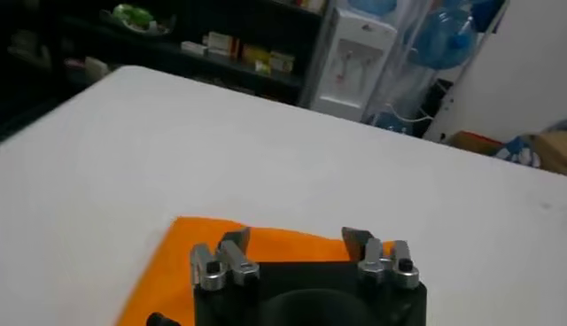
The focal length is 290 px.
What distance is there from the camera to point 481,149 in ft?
6.677

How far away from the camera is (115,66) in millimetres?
1770

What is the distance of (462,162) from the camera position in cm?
61.4

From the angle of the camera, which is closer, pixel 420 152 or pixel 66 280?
pixel 66 280

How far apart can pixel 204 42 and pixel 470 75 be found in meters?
1.657

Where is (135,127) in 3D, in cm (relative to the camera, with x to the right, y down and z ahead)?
(-22.1, -6.1, 43.4)

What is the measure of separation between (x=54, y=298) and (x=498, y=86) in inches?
91.83

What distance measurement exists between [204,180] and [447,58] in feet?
4.740

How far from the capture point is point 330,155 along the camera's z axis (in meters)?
0.506

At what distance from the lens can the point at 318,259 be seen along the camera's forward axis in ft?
1.046

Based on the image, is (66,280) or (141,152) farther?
(141,152)

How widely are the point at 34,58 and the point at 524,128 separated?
323.7cm

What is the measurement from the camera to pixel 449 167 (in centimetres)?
57.7

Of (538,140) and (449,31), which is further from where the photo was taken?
(538,140)

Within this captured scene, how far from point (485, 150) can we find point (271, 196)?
2.189 metres

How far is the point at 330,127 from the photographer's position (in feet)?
1.930

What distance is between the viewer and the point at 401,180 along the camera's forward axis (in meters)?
0.499

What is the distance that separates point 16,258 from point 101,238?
6.2 cm

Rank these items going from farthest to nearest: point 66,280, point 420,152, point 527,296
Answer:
point 420,152 → point 527,296 → point 66,280

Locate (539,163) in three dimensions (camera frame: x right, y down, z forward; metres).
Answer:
(1.603, -0.027, 1.817)

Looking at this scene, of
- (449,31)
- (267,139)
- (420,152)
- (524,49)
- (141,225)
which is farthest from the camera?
(524,49)

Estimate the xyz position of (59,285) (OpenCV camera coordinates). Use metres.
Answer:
(-0.186, 0.098, 0.240)

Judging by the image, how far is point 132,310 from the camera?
23.5 cm
